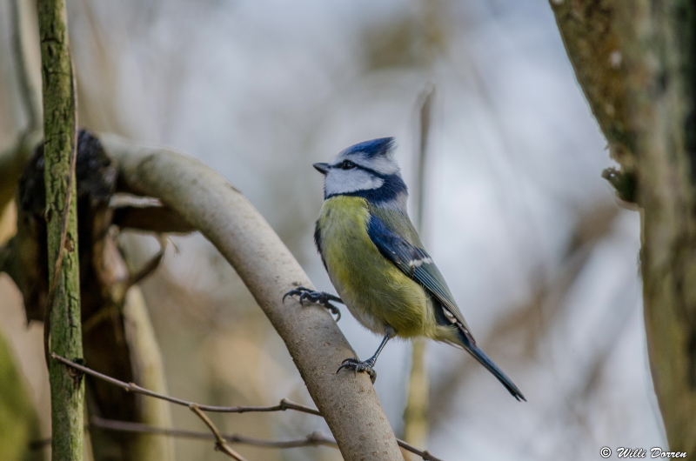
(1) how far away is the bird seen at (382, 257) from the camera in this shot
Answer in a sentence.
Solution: From the lens, the bird seen at (382, 257) is about 11.1 inches away.
